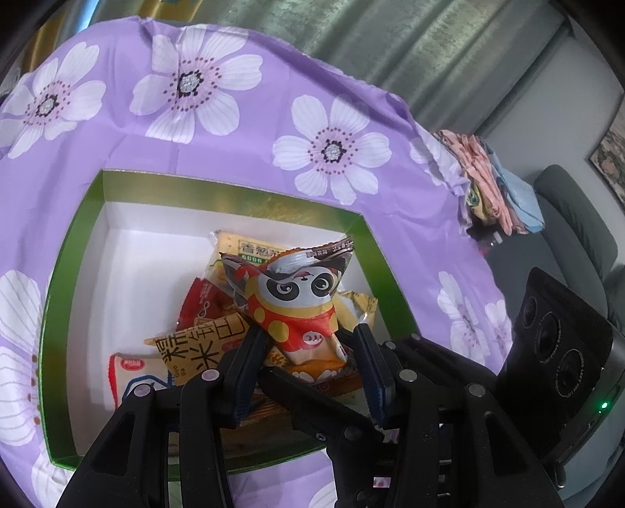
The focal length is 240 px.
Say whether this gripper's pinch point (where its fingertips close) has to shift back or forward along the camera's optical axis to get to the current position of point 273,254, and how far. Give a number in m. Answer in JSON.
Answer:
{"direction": "forward", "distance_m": 0.099}

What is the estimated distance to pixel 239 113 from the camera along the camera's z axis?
333mm

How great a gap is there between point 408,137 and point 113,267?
0.567 m

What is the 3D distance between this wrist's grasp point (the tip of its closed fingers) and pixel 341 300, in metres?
0.047

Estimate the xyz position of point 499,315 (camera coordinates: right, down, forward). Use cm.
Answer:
(56.8, 14.7, 55.1)

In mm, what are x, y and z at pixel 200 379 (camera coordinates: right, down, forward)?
(-39, 40, 72)

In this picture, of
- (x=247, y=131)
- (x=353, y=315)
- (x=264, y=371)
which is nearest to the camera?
(x=264, y=371)

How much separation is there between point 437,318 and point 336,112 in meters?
0.411

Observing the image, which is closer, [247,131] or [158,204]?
[158,204]

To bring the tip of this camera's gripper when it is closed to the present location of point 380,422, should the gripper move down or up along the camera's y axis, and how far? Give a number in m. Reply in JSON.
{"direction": "down", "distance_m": 0.019}

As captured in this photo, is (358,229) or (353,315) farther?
(358,229)

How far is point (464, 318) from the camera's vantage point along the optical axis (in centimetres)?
40.6

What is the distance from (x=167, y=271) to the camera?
0.184m

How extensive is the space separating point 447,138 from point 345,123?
43.9 centimetres

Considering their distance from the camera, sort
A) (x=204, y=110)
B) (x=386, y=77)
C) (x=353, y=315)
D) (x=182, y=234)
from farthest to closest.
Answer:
1. (x=386, y=77)
2. (x=204, y=110)
3. (x=182, y=234)
4. (x=353, y=315)

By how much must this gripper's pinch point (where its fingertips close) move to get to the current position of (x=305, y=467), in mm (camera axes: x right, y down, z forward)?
(-3, 122, 10)

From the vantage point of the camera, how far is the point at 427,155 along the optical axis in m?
0.467

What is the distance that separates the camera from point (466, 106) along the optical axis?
2.718 ft

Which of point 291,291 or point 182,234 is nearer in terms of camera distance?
point 291,291

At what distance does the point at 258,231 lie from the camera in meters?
0.240

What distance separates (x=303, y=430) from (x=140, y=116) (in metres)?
0.461

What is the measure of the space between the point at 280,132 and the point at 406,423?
434 mm

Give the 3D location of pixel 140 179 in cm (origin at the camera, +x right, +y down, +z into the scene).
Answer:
(-13.4, -6.9, 14.6)

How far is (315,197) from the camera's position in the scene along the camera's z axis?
0.377m

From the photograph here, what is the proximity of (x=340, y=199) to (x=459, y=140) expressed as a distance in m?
0.543

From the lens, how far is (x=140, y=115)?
0.265 m

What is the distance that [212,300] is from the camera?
16.9 cm
